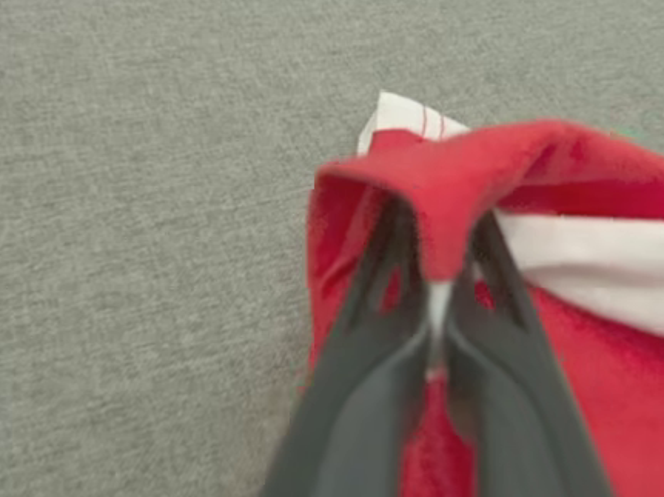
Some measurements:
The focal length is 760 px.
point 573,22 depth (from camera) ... 0.24 m
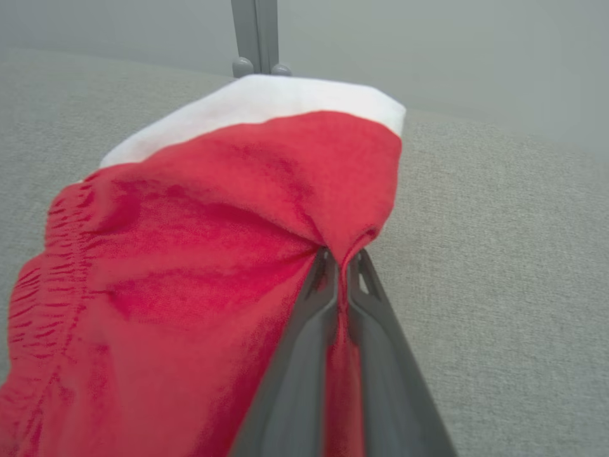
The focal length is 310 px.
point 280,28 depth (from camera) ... 0.53 m
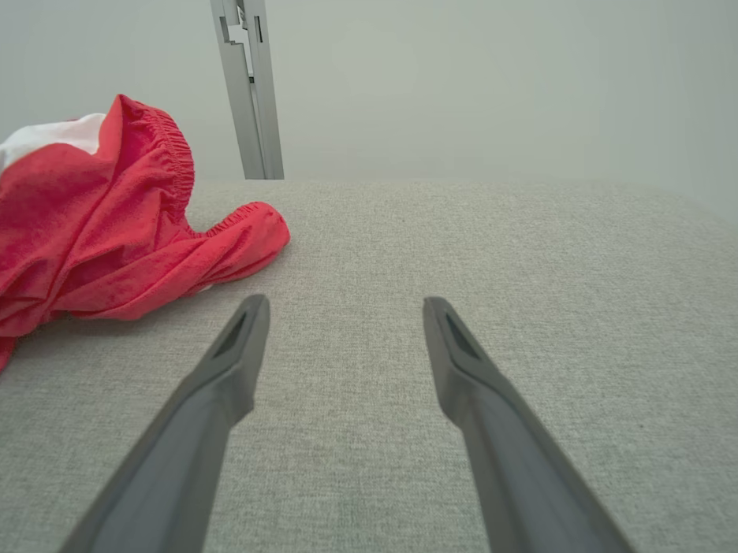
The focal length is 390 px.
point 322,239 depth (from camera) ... 0.30 m
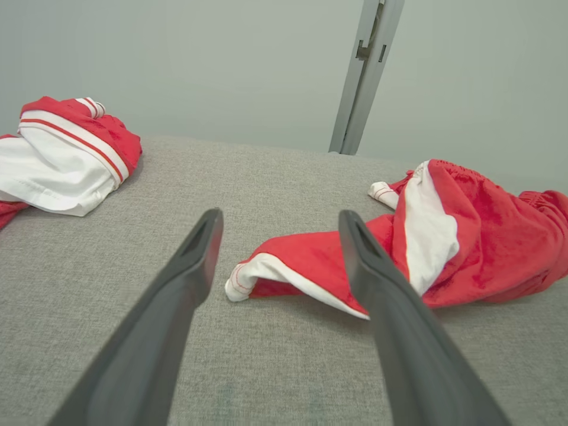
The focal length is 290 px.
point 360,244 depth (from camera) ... 0.09 m
